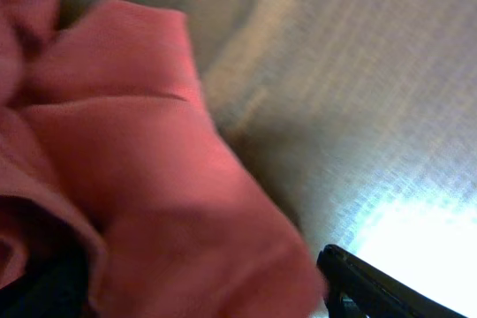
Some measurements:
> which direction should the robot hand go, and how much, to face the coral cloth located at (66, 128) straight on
4.5 centimetres to the left, 3.9 centimetres up
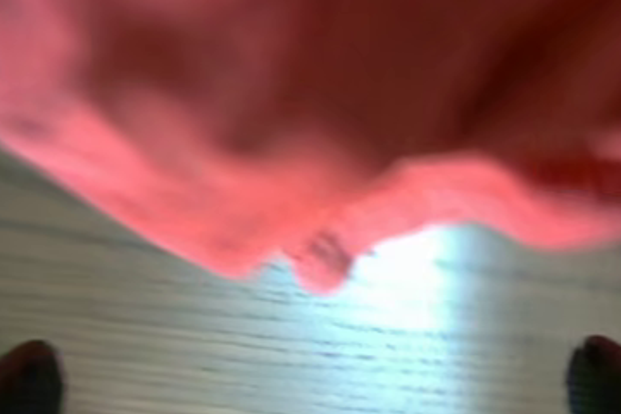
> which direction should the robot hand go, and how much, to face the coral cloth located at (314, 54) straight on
0.0 centimetres to the right, 3.7 centimetres up
